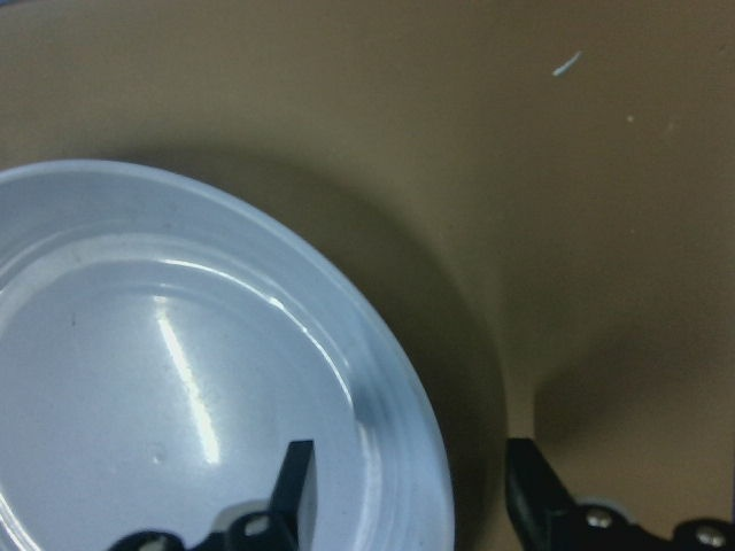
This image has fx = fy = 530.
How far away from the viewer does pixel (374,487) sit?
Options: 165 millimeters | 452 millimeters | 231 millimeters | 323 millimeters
165 millimeters
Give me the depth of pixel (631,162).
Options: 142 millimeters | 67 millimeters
142 millimeters
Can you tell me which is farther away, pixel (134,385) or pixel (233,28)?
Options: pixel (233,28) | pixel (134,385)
pixel (134,385)
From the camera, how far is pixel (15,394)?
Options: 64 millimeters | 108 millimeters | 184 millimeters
184 millimeters
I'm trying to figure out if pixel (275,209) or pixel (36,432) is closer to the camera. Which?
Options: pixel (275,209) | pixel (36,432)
pixel (275,209)
